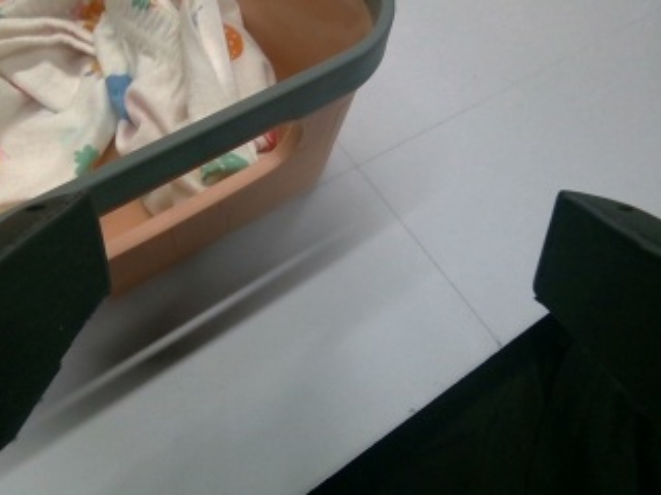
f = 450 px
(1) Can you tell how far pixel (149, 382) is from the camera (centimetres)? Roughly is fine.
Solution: It's roughly 17 cm from the lens.
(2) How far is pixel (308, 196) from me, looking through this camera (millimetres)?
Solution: I'd say 215 mm.
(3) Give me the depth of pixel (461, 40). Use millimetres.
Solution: Depth: 282 mm.
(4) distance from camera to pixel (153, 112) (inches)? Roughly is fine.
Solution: The camera is 7 in from pixel (153, 112).
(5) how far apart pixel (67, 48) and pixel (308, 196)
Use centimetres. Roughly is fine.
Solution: About 13 cm.
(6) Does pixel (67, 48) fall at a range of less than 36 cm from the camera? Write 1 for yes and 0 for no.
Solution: 1
